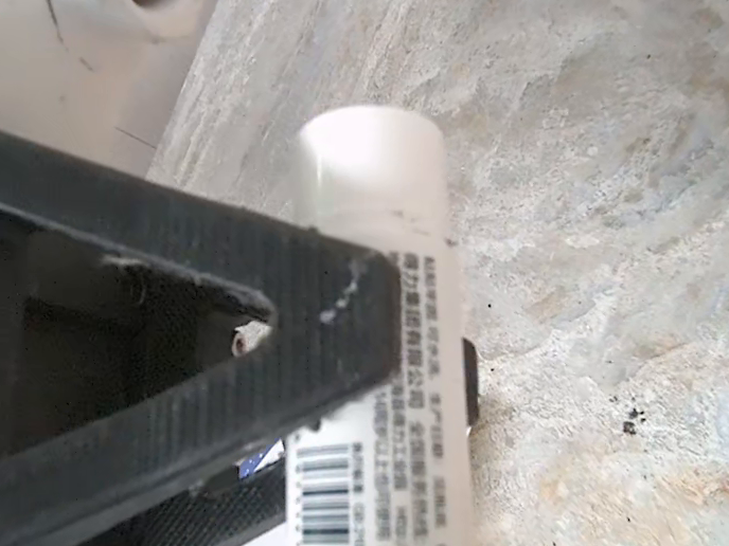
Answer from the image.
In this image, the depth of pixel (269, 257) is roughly 9 cm.
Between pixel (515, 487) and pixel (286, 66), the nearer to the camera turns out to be pixel (515, 487).
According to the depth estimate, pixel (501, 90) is 41 cm from the camera.
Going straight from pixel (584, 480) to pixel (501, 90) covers 21 cm.
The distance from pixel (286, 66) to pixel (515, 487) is 37 cm.
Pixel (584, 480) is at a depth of 31 cm.
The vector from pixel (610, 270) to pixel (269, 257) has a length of 28 cm.
